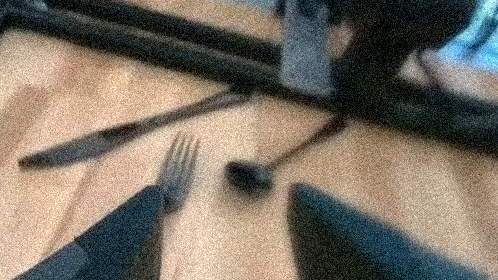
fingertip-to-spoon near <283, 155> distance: 29.4 cm
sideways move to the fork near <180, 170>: 1.7 cm to the left
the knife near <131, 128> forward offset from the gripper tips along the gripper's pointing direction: 26.1 cm
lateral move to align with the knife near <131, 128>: 5.8 cm to the left
